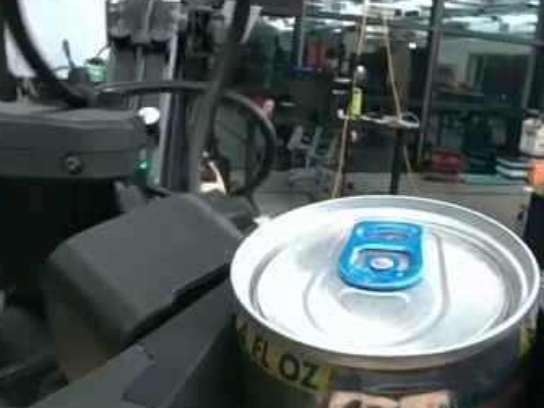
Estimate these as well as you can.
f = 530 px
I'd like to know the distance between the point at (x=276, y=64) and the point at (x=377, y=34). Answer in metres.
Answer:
About 1.0 meters apart.
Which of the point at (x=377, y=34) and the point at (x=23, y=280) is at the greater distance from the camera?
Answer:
The farther one is the point at (x=377, y=34).
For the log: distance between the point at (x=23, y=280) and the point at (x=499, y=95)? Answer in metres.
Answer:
Straight line: 5.5 meters.
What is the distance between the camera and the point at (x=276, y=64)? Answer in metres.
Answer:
Its depth is about 4.5 meters.
